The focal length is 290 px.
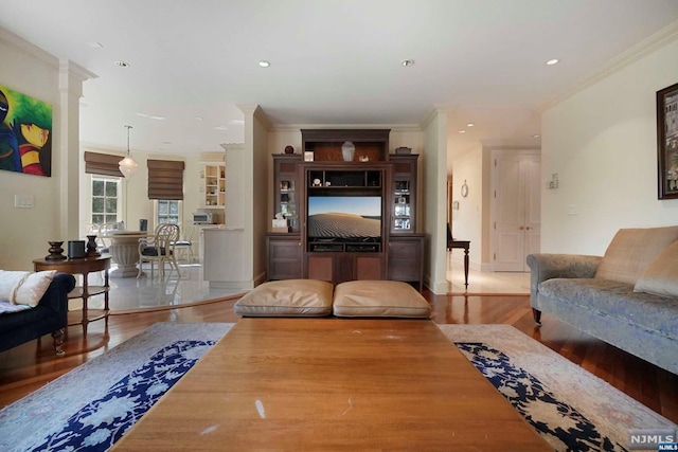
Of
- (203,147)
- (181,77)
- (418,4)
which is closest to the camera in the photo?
(418,4)

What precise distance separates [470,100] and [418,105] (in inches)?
26.2

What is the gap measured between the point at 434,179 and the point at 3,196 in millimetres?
4699

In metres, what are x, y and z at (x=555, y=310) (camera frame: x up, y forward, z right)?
(-0.74, 2.52, 1.88)

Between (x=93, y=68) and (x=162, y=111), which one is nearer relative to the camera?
(x=93, y=68)

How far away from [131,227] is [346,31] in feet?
22.3

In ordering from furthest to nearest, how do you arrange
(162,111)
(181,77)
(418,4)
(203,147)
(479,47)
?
1. (203,147)
2. (162,111)
3. (181,77)
4. (479,47)
5. (418,4)

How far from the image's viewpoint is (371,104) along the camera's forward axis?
402 cm

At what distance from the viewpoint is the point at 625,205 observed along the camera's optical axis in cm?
292

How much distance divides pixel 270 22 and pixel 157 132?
14.3 ft

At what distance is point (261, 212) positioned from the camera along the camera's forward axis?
4574 mm

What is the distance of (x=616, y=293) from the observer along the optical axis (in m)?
2.04

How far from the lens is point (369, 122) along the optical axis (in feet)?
15.6

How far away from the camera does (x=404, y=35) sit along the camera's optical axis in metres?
2.50

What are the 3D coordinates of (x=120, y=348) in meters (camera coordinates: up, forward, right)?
(-0.95, 2.24, -1.69)

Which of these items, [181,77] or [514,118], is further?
[514,118]

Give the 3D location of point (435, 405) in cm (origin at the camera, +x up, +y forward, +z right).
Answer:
(-58, 93, 31)

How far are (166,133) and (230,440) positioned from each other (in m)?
6.24

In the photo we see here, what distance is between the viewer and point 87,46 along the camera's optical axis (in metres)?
2.71

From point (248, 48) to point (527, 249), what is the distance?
19.8 feet

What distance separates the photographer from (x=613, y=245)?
8.72 ft

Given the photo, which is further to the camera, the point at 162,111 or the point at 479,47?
the point at 162,111

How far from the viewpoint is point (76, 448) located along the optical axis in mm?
1232
